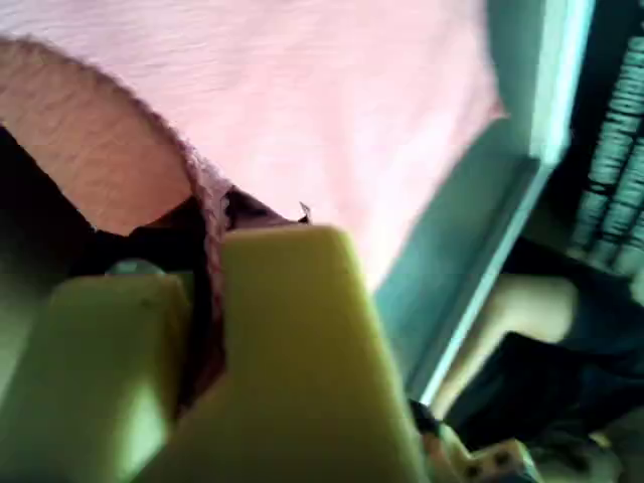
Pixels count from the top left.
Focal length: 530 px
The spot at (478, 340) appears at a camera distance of 0.802 meters.
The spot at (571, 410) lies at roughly 0.924 meters from the camera.
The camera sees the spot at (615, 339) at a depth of 0.875 meters.
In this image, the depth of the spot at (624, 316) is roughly 0.878 meters.
